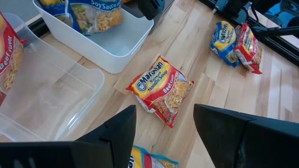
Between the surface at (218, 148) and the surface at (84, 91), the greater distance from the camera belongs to the surface at (84, 91).
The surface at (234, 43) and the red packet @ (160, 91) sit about 11.4 inches from each other.
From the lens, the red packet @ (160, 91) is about 12.6 inches away.
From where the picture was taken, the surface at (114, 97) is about 12.4 inches away.
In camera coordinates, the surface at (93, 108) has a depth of 11.6 inches.
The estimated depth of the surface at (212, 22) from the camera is 20.9 inches.
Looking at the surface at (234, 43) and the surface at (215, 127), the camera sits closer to the surface at (215, 127).
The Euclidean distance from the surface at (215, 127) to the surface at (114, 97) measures 10.3 inches.
